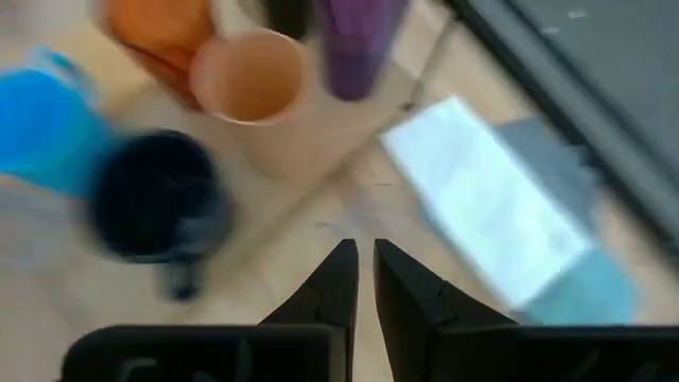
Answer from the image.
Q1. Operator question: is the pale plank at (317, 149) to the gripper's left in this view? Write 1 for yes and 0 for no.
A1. 1

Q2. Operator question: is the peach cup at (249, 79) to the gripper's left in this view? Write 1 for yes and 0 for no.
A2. 1

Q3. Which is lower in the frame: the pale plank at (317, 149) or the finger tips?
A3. The finger tips.

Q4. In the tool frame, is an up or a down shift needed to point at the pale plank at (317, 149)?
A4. Down.

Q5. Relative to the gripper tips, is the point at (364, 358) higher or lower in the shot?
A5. Lower.

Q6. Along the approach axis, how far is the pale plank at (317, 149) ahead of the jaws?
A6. 25.7 cm.

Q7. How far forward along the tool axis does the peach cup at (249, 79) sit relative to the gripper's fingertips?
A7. 19.2 cm.

